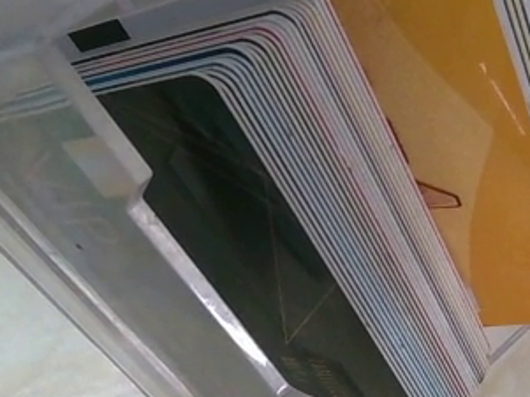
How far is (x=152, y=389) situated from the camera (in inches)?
6.16

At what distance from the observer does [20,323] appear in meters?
0.138

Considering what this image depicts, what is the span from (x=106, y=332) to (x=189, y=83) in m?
0.077

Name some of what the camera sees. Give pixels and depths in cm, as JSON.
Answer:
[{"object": "credit cards", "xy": [481, 124], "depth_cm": 10.9}]

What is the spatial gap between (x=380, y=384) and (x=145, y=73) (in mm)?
64

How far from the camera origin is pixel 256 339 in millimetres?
123

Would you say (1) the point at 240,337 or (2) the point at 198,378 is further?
(2) the point at 198,378

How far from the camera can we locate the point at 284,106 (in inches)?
3.61

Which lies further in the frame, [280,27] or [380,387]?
[380,387]

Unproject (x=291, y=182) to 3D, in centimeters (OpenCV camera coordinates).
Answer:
(0.4, -0.2, 9.5)

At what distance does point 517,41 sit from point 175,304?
72 mm

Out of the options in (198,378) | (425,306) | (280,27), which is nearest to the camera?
(280,27)

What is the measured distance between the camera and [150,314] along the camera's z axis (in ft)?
0.443

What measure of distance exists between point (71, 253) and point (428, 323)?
68mm

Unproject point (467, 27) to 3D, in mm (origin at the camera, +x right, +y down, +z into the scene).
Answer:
(30, -25, 100)

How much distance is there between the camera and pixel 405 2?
99mm

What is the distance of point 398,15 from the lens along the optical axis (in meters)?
0.101

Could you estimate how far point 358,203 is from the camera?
0.102 metres
